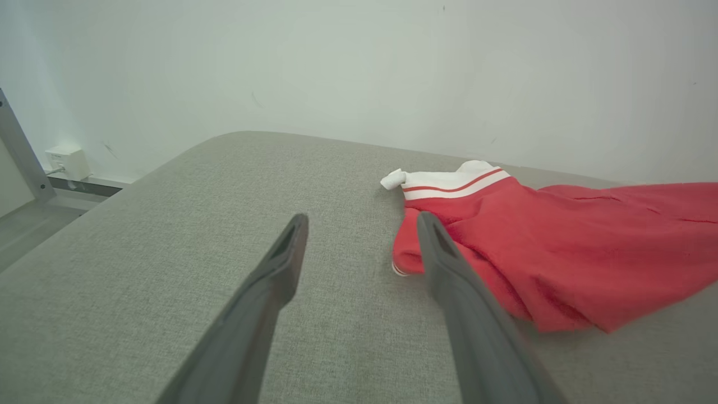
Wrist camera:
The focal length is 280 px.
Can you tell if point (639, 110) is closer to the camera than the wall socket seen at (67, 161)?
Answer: Yep.
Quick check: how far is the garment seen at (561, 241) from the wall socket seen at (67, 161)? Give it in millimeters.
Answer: 1148
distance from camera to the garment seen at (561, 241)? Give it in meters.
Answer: 0.210
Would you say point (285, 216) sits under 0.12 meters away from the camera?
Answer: Nope.
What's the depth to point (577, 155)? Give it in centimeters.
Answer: 63.3
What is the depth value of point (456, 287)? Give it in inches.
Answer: 3.0
